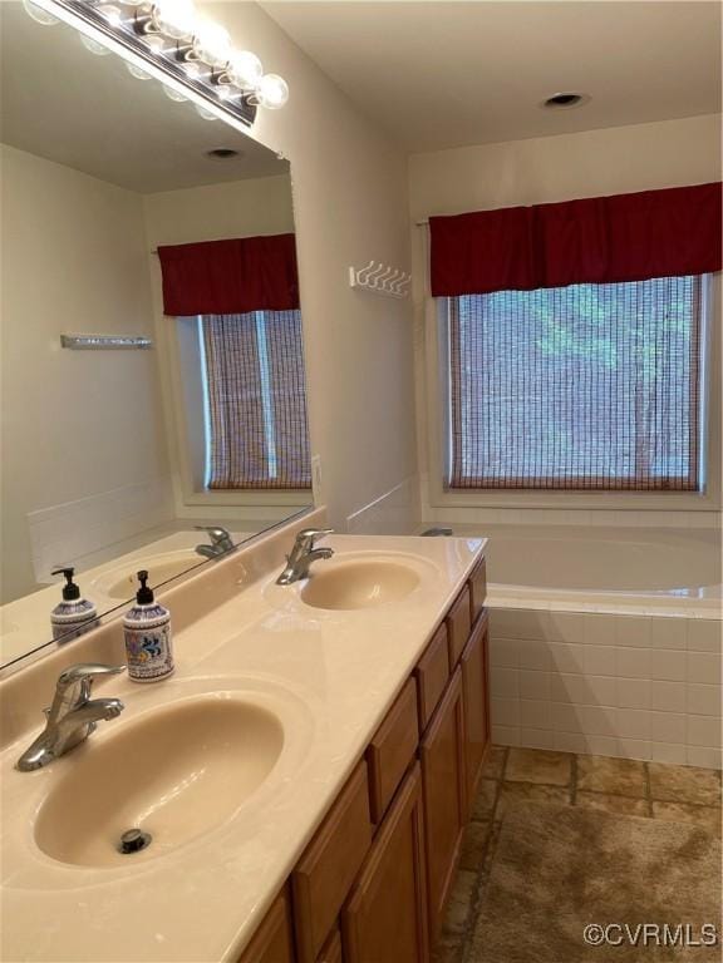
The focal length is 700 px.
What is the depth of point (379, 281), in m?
2.988
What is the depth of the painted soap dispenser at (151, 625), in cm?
124.3
